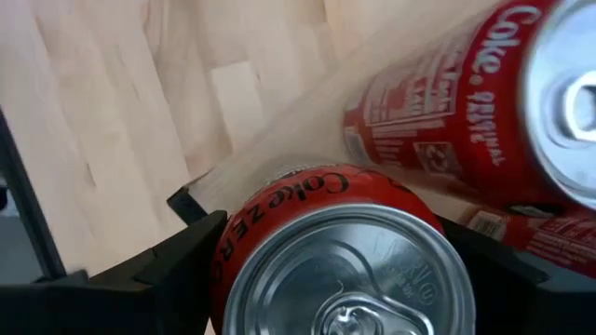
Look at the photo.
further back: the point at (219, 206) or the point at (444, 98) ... The point at (219, 206)
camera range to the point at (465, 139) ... 3.3 in
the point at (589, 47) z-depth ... 2.7 in
